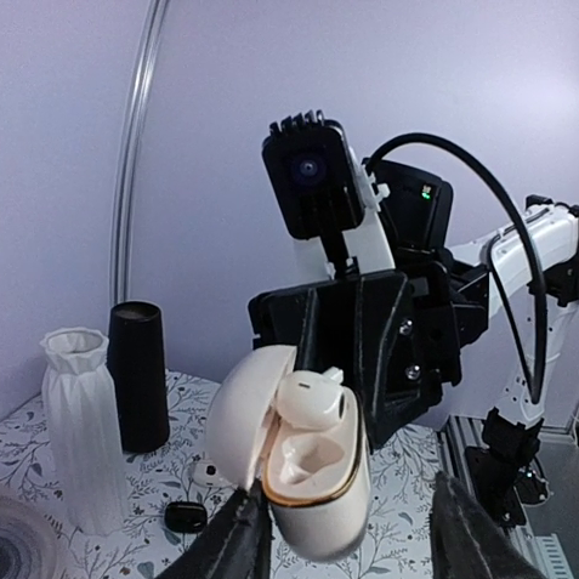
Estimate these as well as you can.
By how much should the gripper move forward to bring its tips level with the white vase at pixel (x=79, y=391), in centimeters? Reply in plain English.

About 18.6 cm.

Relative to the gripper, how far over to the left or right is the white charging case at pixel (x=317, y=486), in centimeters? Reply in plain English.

Maybe 0.7 cm left.

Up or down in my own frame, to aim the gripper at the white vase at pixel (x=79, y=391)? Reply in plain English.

You'd move down.

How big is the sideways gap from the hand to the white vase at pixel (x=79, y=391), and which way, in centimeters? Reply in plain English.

I'd say 25.4 cm left.

